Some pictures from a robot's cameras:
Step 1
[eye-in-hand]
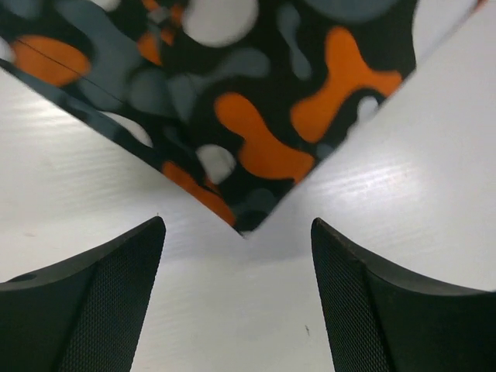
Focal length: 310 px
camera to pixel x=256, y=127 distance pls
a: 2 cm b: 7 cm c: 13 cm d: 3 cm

c

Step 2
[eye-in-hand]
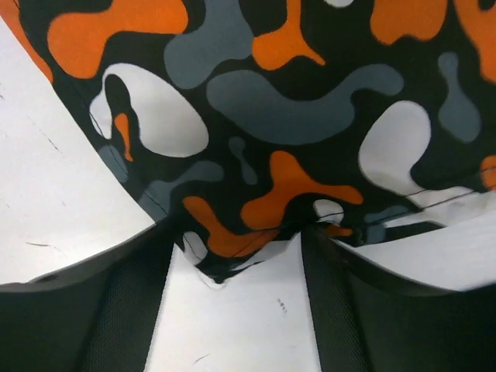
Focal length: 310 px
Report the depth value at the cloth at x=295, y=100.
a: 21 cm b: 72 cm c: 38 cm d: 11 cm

d

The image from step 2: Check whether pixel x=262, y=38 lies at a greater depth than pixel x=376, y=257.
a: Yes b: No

b

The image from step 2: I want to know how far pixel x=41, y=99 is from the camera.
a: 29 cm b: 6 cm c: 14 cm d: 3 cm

c

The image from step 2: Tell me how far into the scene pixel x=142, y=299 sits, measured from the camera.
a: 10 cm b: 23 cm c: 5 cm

a

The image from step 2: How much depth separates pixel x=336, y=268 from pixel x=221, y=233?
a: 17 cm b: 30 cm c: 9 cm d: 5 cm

d

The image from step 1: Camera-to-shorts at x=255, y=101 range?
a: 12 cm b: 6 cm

a

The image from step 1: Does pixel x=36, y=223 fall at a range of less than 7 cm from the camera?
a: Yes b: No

b

